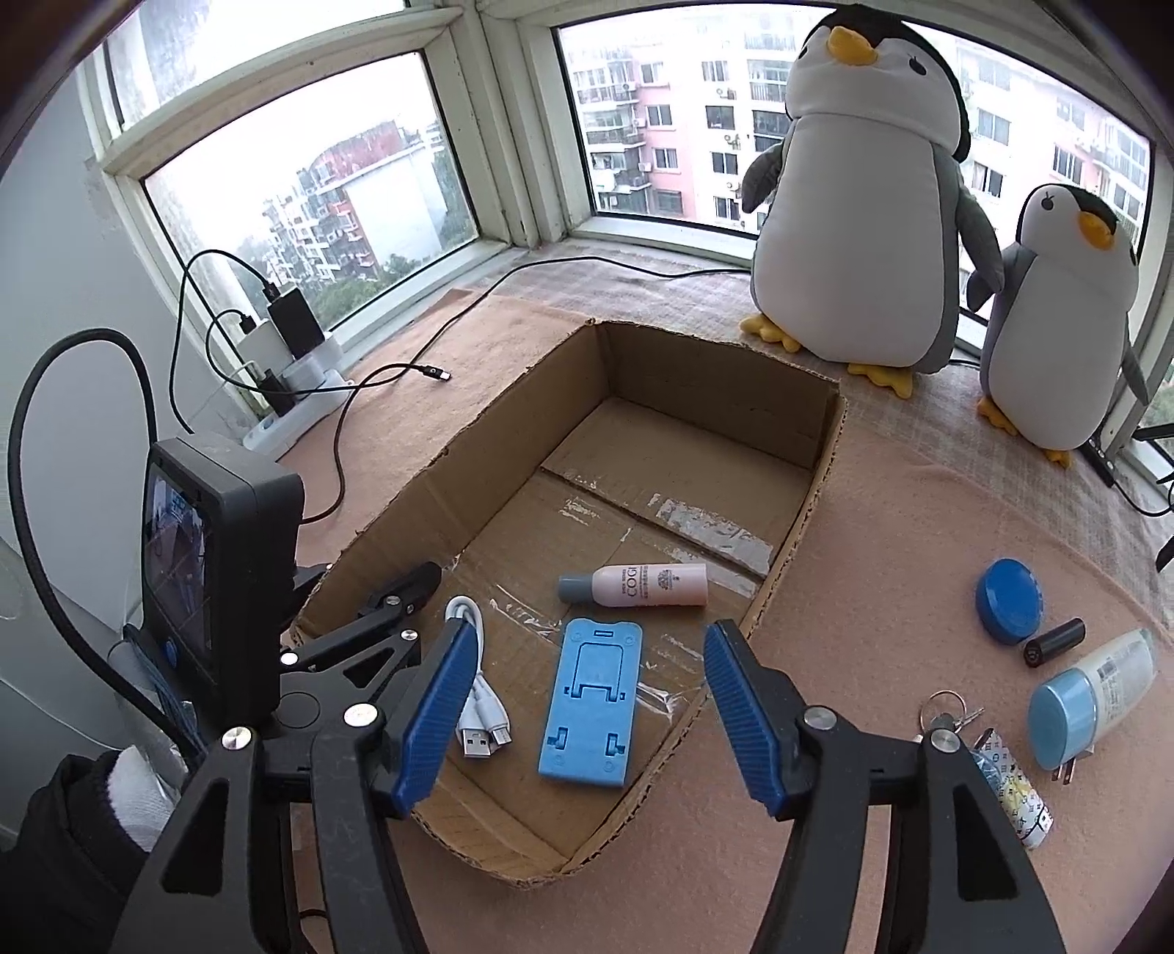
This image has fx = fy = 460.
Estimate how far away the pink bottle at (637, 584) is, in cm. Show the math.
Actual span: about 7.3 cm
Endpoints: (557, 587), (706, 583)
Span in the image = sqrt((706 - 557)^2 + (587 - 583)^2) = 149 px
Distance from the camera = focal length * actual span / span in the image = 460 * 7.3 / 149 = 22.5 cm
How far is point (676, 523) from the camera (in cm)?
24.3
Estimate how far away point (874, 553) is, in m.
0.215
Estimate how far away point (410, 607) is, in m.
0.210
